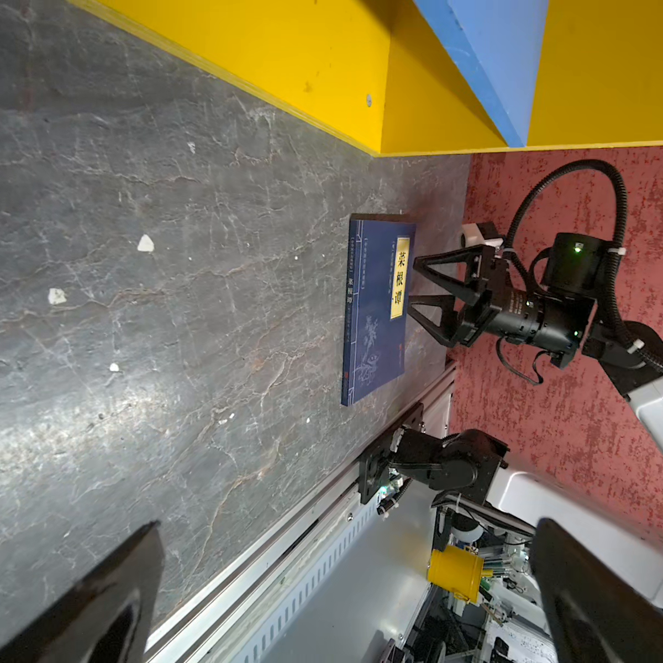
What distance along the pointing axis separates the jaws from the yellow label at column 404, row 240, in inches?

15.4

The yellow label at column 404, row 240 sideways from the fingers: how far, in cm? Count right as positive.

+7.6

